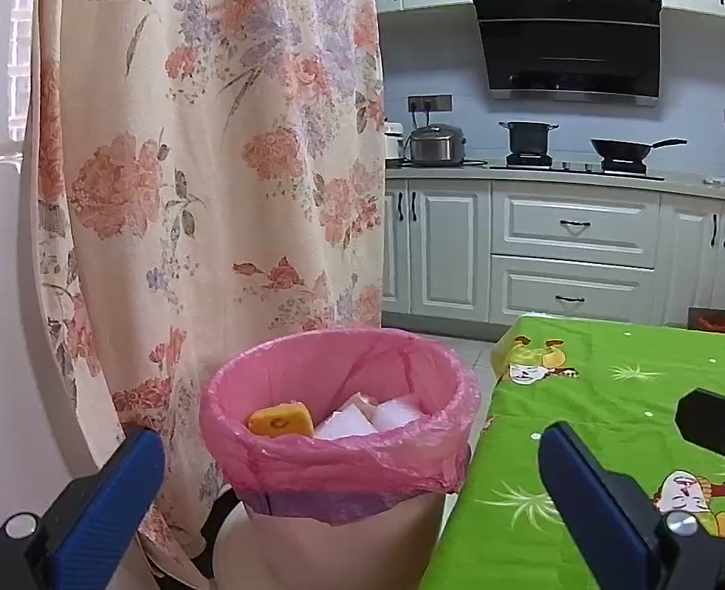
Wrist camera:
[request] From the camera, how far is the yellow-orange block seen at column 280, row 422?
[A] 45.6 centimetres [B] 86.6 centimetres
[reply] A
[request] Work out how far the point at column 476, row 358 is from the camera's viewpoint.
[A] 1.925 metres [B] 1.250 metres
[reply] A
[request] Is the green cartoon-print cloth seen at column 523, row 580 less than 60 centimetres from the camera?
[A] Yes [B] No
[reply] A
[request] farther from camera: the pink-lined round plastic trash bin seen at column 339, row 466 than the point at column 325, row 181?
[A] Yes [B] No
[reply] B
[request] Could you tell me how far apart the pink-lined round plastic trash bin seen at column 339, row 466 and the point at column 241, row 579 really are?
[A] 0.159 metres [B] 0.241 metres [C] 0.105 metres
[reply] B
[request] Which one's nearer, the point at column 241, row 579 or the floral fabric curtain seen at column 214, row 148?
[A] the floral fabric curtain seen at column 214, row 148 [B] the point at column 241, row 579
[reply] B
